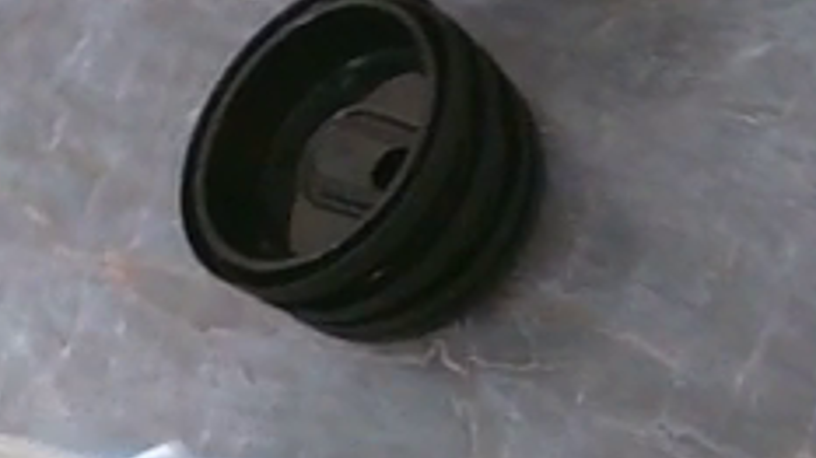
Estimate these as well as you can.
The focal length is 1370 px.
**How much is the width of the black lid located at x=362, y=183, in mm? Reply in plain English.**
Roughly 96 mm.

**What's the camera's distance to the black lid located at x=362, y=183, in mm? Reply in plain English.**
354 mm, roughly.

